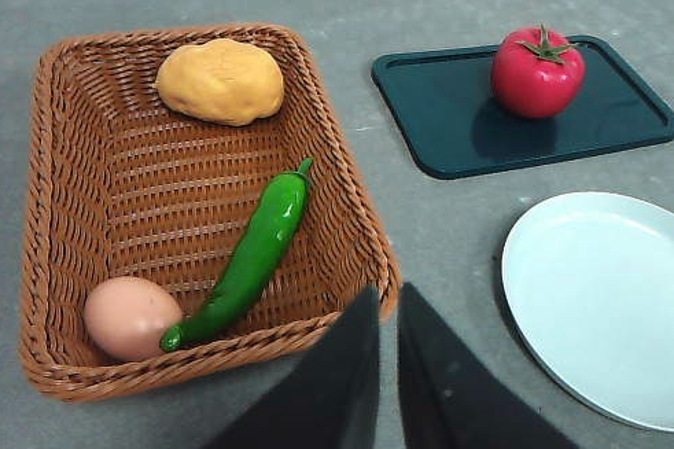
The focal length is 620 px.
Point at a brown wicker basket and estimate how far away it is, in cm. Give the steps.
Pixel: (61, 221)
Edge pixels: (25, 234), (350, 154)
Size in the image = √((350 - 25)² + (234 - 154)²) = 335 px
True size ≈ 19.8 cm
Distance = focal length · true size / size in the image = 620 · 19.8 / 335 = 36.6 cm
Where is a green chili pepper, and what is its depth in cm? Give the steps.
Pixel: (253, 256)
Edge pixels: (232, 251), (270, 278)
Size in the image = √((270 - 232)² + (278 - 251)²) = 47 px
True size ≈ 2.9 cm
Distance = focal length · true size / size in the image = 620 · 2.9 / 47 = 38.3 cm
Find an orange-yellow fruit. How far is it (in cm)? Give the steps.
Pixel: (221, 78)
Edge pixels: (161, 65), (284, 96)
Size in the image = √((284 - 161)² + (96 - 65)²) = 127 px
True size ≈ 9.2 cm
Distance = focal length · true size / size in the image = 620 · 9.2 / 127 = 44.9 cm
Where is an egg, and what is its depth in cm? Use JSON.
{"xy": [129, 319], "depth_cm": 33.7}
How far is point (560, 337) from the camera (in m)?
0.413
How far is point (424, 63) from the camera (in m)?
0.617
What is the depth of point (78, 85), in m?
0.473
